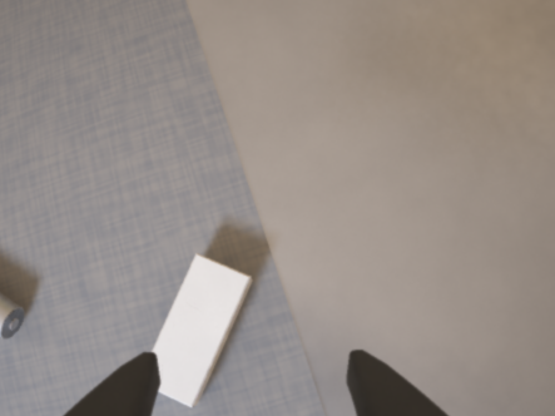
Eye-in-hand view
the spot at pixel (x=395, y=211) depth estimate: 10.1 inches.
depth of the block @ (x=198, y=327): 8.6 inches.
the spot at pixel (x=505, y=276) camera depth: 9.7 inches.
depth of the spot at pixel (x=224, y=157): 10.4 inches.
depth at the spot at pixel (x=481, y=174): 10.3 inches.
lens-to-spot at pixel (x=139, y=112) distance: 10.7 inches.
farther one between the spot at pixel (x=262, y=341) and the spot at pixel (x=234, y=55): The spot at pixel (x=234, y=55).
